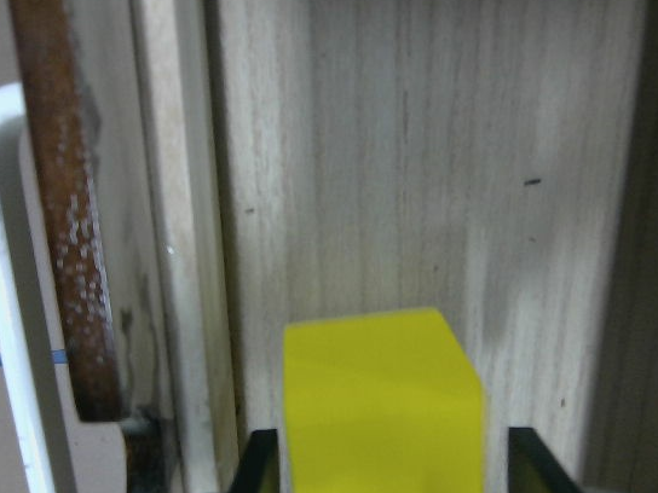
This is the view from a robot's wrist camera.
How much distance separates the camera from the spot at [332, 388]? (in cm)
13.8

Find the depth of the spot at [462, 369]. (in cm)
14.2

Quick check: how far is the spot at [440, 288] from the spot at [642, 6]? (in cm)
10.2

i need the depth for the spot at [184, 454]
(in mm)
143

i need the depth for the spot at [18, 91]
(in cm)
12.8

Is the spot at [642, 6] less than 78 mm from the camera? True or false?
False

